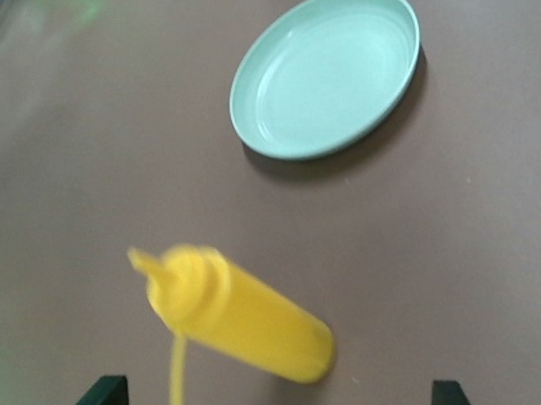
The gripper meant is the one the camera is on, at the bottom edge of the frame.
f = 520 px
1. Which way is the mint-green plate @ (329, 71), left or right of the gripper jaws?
right
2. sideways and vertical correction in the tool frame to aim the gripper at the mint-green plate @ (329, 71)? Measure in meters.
right: 0.025 m, then up: 0.145 m
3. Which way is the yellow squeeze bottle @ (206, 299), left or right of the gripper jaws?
left
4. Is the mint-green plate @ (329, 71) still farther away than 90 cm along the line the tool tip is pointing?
no
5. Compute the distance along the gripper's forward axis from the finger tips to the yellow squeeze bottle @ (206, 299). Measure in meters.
0.106 m
